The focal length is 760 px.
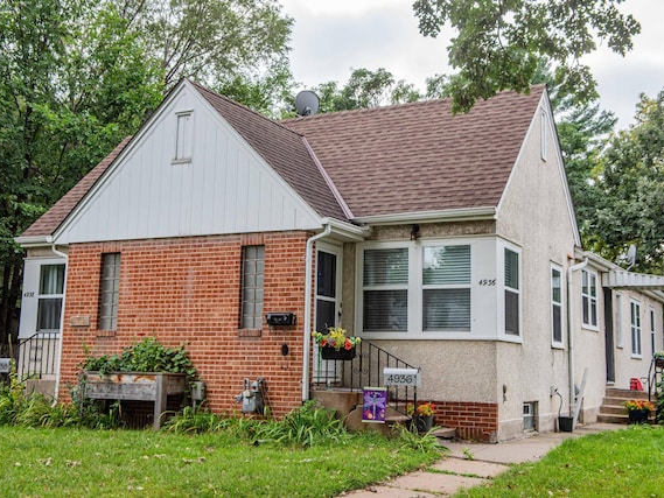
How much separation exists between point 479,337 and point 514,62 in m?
4.11

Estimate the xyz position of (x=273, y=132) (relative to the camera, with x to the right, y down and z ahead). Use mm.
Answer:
(-1106, -2210, 14458)

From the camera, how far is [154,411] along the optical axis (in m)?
11.5

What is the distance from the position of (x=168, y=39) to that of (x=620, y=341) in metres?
20.1

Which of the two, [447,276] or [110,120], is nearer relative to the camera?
[447,276]

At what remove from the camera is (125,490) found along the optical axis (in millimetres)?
6900

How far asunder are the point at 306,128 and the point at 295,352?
6517 mm

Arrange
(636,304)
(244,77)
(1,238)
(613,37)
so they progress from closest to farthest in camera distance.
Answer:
(613,37) → (1,238) → (636,304) → (244,77)

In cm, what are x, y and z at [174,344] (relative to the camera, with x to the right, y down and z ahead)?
(-258, 157, 1249)

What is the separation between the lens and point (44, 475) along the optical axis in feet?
24.4

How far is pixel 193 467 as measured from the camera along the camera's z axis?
8.02 m

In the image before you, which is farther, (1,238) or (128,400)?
(1,238)

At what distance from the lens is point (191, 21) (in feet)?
96.6

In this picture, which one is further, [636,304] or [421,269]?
[636,304]

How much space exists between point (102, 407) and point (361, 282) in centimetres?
469

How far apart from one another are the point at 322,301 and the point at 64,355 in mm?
4758

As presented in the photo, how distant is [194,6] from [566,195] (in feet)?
60.5

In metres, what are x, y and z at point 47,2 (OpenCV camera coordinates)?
(-7.34, -6.35, 19.63)

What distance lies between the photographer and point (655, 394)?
1693cm

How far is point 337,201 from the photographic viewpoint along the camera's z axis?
13.2 metres

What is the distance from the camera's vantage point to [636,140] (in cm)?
2614

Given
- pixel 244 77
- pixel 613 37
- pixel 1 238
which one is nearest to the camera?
pixel 613 37

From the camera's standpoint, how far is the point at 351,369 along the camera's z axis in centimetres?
1225
